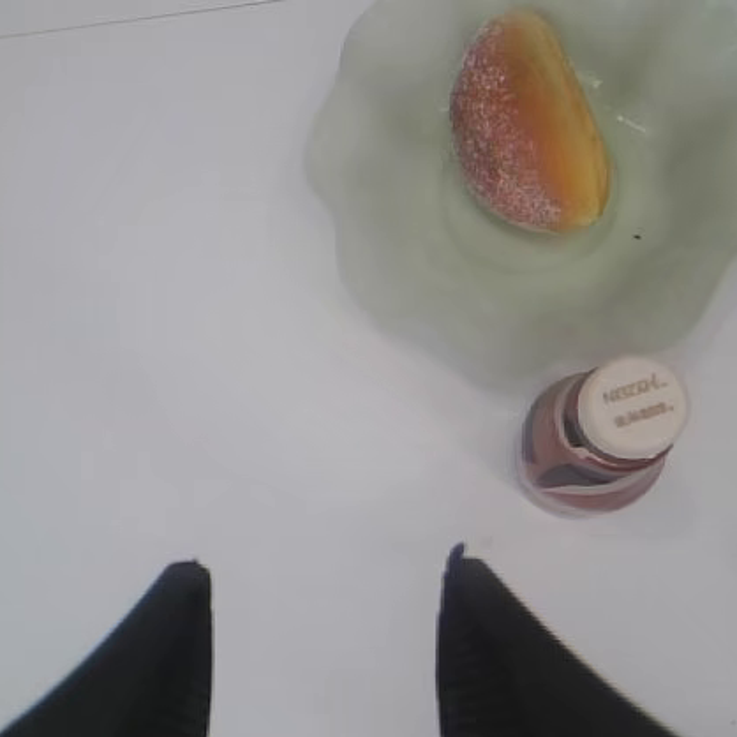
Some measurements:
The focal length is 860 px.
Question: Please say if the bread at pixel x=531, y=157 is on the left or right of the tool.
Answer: Right, I think.

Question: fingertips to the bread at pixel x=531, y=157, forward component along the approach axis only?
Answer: 313 millimeters from the fingertips.

